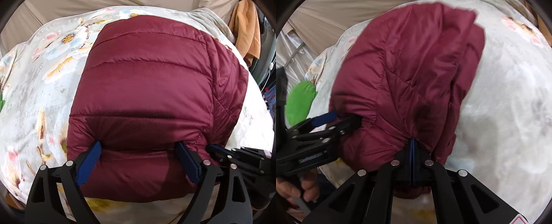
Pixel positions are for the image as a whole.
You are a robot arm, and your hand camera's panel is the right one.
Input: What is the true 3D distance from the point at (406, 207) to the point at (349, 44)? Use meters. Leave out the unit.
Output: 0.823
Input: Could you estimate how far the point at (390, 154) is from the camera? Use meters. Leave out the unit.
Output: 0.103
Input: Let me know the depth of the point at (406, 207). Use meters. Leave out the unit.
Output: 0.113
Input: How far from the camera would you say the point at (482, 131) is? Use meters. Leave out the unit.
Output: 0.120
